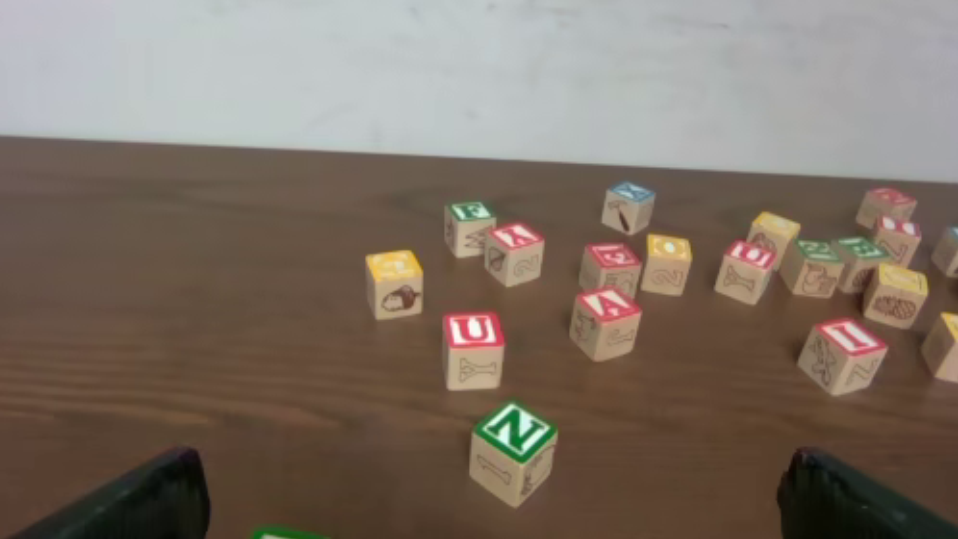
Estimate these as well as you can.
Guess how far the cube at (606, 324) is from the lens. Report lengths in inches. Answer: It's about 14.1 in away.
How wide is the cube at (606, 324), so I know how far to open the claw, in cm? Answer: 3.8 cm or so.
